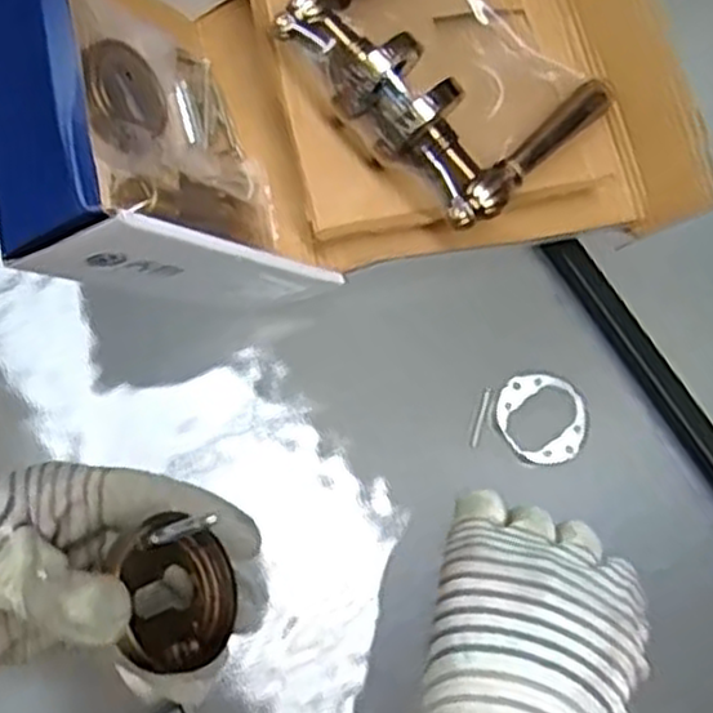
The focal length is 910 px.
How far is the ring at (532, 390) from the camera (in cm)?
45.7
